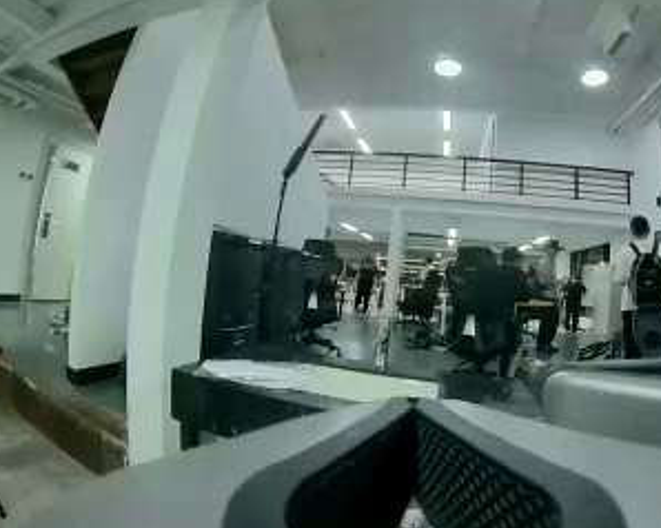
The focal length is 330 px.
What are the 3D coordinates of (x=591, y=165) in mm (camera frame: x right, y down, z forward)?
(5446, -2065, 5507)

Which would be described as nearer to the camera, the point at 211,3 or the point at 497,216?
the point at 211,3

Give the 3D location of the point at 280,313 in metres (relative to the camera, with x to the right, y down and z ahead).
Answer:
(-0.398, 0.395, 2.703)

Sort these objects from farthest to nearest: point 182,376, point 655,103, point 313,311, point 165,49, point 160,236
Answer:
point 655,103, point 313,311, point 165,49, point 160,236, point 182,376

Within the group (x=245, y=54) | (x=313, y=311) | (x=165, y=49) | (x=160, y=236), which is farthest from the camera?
(x=313, y=311)

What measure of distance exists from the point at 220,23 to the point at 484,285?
7.487 feet

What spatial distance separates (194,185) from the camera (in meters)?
1.402

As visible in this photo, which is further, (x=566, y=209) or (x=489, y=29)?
(x=566, y=209)

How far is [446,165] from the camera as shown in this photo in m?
6.796

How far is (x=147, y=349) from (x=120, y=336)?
1.168m

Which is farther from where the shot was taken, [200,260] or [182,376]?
[200,260]

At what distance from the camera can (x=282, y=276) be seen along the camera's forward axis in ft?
8.955

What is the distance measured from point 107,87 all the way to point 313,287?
272.7 centimetres

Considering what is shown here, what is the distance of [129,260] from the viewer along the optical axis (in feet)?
7.581

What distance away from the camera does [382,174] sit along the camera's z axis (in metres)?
7.291

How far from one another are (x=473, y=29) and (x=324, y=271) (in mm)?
5059

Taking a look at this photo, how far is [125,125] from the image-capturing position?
2.055m

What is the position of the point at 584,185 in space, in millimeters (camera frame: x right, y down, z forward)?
(5263, -1616, 5585)

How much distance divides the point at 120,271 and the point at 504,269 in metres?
2.713

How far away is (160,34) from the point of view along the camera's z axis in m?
2.070

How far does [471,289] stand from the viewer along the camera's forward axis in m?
2.304

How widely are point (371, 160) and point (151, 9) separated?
19.835 feet

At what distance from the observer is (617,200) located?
5292 mm
